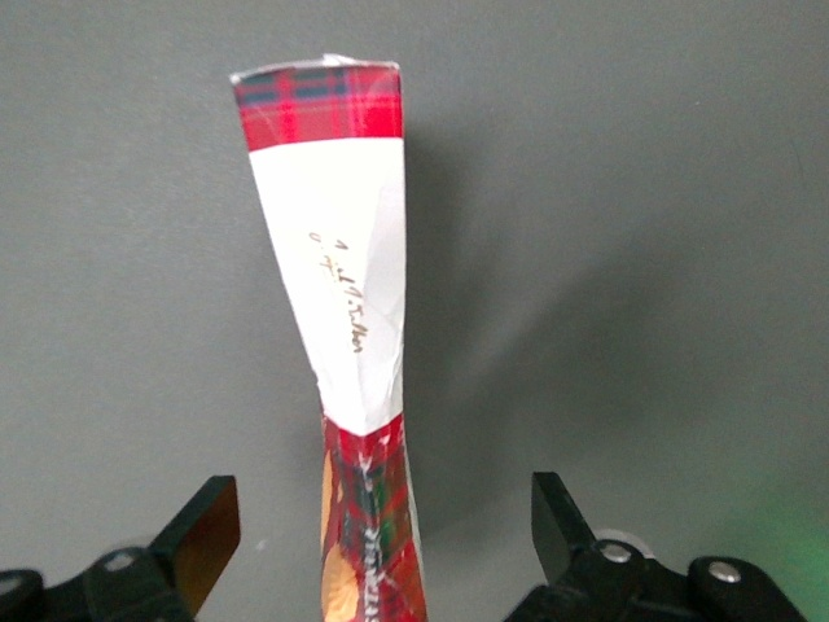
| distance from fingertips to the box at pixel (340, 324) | 63 millimetres. |
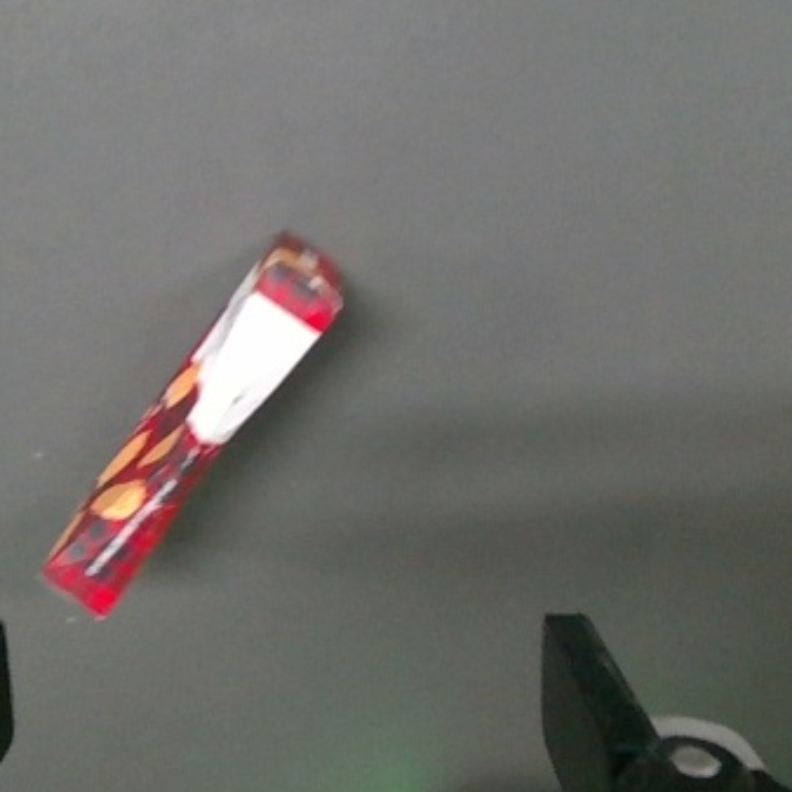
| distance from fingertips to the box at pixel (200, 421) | 284 millimetres. |
